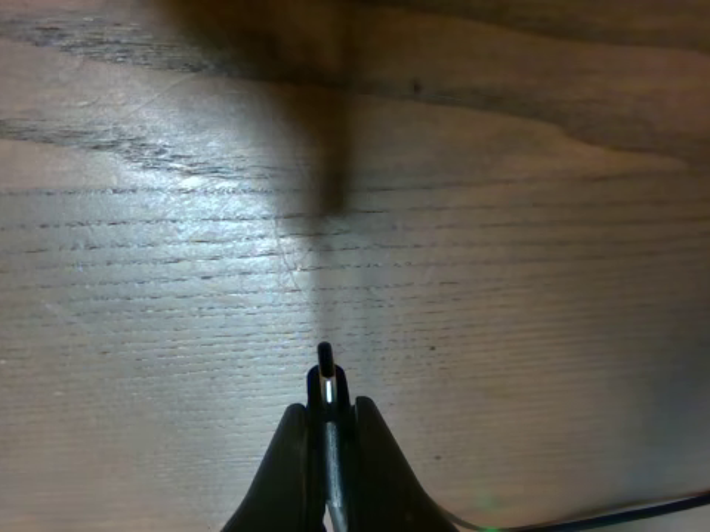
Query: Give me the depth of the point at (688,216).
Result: 12.3 cm
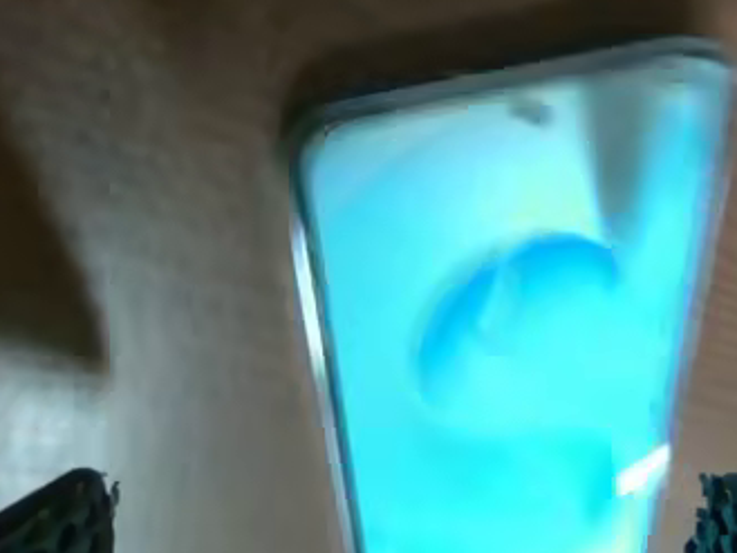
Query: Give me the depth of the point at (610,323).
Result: 12.6 cm
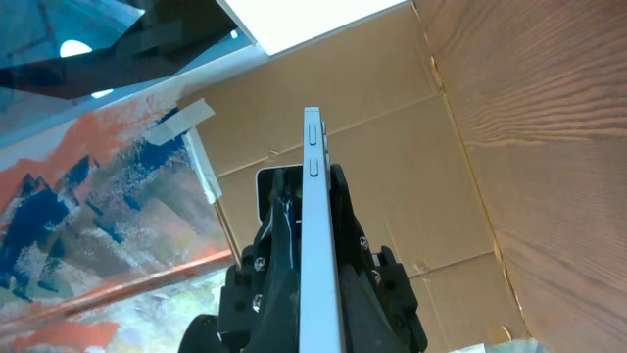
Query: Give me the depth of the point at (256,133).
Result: 75.7 cm
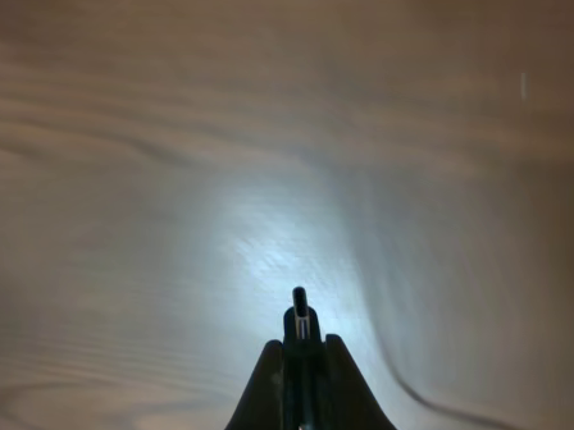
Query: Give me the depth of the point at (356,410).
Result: 6.4 cm
